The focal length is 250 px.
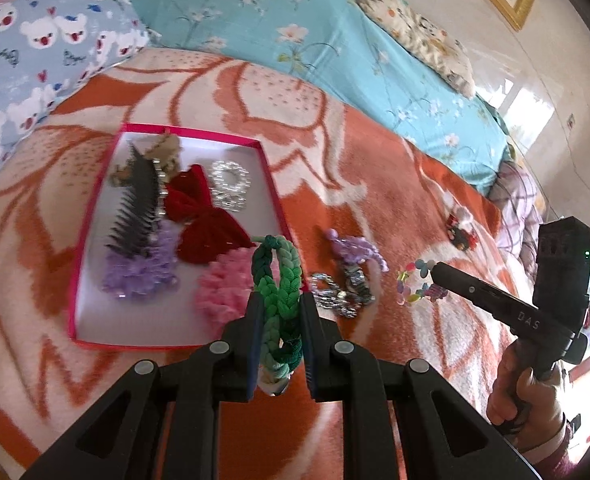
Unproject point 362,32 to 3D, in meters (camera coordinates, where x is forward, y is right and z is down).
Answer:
(0.416, 0.167, -0.481)

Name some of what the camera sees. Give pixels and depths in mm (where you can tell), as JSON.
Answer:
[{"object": "pink scrunchie", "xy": [224, 290], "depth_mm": 186}, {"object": "silver chain", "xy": [331, 294]}, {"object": "green braided band", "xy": [280, 290]}, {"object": "red bow", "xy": [199, 213], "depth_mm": 245}, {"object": "purple scrunchie", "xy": [139, 270], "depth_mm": 166}, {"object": "black comb", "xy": [137, 201], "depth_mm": 187}]

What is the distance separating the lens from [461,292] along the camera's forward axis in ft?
0.55

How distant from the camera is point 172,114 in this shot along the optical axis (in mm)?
344

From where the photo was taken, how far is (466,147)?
662mm

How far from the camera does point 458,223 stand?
0.53m

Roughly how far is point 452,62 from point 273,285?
0.78 m

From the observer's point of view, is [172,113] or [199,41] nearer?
[172,113]

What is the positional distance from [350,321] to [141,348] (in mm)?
227

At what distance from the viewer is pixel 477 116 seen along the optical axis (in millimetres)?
608

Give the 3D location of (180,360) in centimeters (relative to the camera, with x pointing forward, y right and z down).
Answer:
(16.8, -9.0, 9.7)

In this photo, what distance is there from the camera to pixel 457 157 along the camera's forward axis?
2.249 ft

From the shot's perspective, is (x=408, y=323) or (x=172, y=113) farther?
(x=172, y=113)

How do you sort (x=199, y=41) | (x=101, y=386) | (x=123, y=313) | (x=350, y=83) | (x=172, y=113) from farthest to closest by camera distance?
(x=350, y=83) → (x=199, y=41) → (x=172, y=113) → (x=123, y=313) → (x=101, y=386)

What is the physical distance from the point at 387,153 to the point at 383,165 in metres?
0.07

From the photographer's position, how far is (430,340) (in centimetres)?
27.3

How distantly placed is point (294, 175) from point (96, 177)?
0.966ft

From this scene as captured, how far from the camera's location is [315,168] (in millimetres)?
442
